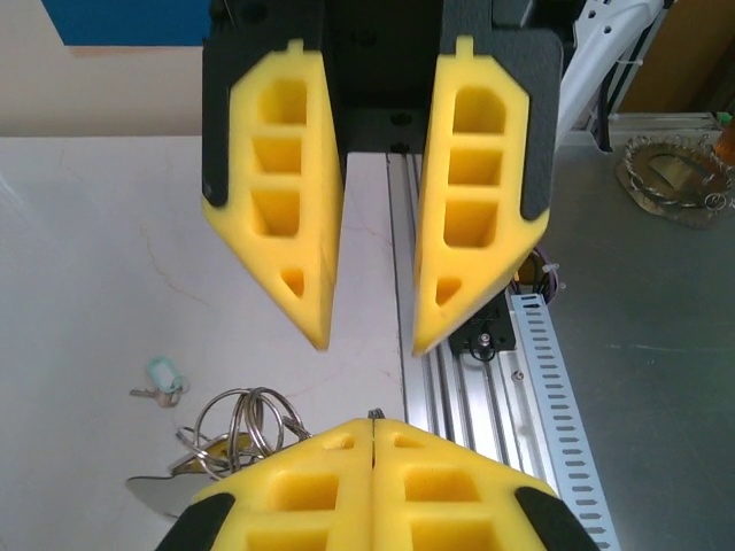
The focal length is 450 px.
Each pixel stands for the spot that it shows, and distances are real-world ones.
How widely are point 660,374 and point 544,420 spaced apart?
0.472 feet

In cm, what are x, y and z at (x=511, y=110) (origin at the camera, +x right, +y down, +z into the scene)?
(3.0, -3.4, 9.4)

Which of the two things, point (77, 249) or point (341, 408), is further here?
point (77, 249)

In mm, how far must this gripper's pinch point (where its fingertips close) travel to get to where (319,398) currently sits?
376

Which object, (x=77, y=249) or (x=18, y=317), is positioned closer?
(x=18, y=317)

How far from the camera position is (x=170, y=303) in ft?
1.710

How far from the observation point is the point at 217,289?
533mm

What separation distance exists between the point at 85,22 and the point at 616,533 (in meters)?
0.848

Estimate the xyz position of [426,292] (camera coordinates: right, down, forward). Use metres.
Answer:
(0.012, 0.004, 0.095)

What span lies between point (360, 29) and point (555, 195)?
0.590m

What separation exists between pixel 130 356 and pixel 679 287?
640 mm

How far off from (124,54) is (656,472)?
823mm

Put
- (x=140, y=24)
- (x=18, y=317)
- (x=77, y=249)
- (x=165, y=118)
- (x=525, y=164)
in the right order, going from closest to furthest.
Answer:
1. (x=525, y=164)
2. (x=18, y=317)
3. (x=77, y=249)
4. (x=140, y=24)
5. (x=165, y=118)

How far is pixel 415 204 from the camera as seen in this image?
2.055 feet

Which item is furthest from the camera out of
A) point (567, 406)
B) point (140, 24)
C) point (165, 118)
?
point (165, 118)

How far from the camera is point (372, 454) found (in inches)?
2.95

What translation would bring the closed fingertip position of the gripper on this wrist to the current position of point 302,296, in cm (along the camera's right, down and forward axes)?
(-1.6, -3.0, 0.5)

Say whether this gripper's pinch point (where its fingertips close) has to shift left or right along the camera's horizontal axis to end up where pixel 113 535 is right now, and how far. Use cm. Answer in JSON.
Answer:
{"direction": "left", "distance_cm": 21.8}

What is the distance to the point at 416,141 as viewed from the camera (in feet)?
0.485

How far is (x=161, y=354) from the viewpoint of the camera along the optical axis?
48.2 cm

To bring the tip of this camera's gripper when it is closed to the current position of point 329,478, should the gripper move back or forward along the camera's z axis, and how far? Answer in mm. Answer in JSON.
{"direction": "back", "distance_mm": 22}

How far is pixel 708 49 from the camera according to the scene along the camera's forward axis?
0.860 meters

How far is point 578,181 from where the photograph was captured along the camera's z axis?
2.146 ft

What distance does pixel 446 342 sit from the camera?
0.497 meters

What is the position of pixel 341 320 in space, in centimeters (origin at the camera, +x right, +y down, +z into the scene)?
(-3.0, 5.2, 51.1)

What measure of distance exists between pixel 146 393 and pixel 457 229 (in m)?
0.448
